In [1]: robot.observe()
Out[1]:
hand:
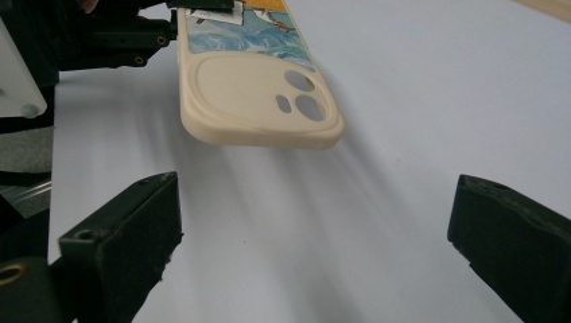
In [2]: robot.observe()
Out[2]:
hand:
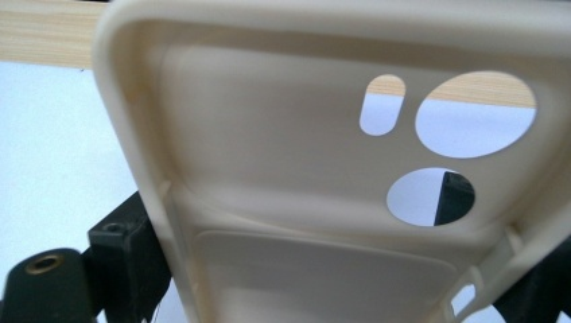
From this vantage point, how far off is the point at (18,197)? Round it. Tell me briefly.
Around 0.20 m.
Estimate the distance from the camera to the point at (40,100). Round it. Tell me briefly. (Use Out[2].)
I'd say 0.23 m.
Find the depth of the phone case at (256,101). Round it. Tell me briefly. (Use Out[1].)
It's about 0.13 m away.
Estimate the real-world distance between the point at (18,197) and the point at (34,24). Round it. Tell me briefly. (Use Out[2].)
0.17 m
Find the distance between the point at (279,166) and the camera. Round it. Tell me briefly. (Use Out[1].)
I'd say 0.23 m.
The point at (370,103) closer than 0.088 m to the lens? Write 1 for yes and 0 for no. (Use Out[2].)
0
